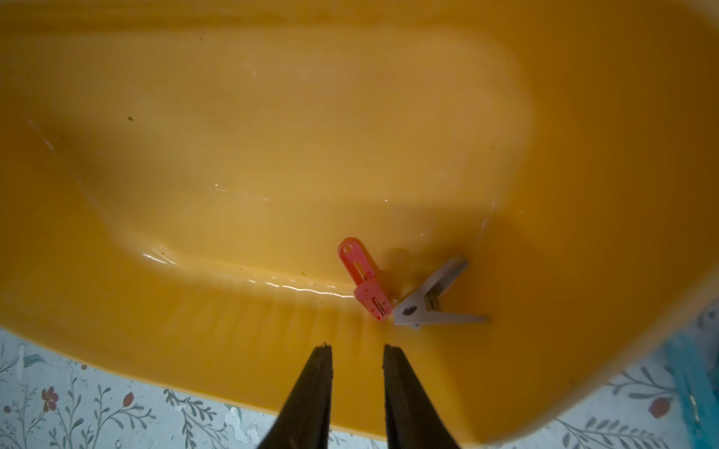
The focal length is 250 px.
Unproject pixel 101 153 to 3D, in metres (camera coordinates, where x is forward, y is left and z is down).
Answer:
(0.130, 0.132, -0.032)

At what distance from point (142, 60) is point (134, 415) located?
23.6 cm

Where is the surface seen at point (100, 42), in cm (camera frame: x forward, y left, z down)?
(10.0, 10.2, -6.6)

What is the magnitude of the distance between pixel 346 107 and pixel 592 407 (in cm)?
19.3

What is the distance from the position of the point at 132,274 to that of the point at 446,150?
0.201 meters

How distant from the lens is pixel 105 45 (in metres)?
0.100

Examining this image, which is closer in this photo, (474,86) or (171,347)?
(474,86)

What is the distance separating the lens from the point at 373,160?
110mm

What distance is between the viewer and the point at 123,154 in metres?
0.128

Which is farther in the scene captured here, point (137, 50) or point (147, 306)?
point (147, 306)

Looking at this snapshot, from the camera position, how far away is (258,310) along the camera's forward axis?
0.160 m

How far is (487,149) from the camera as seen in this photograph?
101 mm

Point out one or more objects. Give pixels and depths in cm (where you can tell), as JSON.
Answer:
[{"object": "grey clothespin", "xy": [431, 298], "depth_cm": 13.2}, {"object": "teal clothespin", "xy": [695, 380]}, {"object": "red clothespin", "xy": [363, 279], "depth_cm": 14.7}]

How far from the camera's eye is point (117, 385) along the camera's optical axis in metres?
0.199

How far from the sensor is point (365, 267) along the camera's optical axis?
5.61 inches

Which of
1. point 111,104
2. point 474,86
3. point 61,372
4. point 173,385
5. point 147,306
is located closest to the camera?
point 474,86

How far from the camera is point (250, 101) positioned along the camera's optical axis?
105 millimetres

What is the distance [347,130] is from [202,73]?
0.203ft
